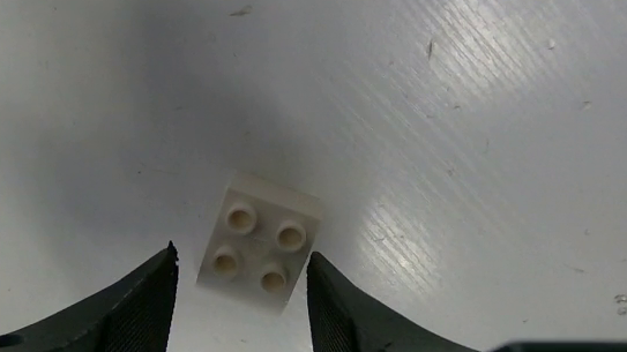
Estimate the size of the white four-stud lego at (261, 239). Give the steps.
Physical size ≈ 3.8 cm
Edge pixels: (241, 296), (280, 187)
Apparent size = √((280 − 241)² + (296 − 187)²) = 116 px
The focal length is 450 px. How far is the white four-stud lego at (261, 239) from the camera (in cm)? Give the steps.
Distance = focal length × physical size / apparent size = 450 × 3.8 / 116 = 14.7 cm
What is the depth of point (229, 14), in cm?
13.6
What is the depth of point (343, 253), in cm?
16.1
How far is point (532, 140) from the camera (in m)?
0.141
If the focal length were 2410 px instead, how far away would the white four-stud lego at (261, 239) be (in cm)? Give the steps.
Distance = focal length × physical size / apparent size = 2410 × 3.8 / 116 = 78.9 cm
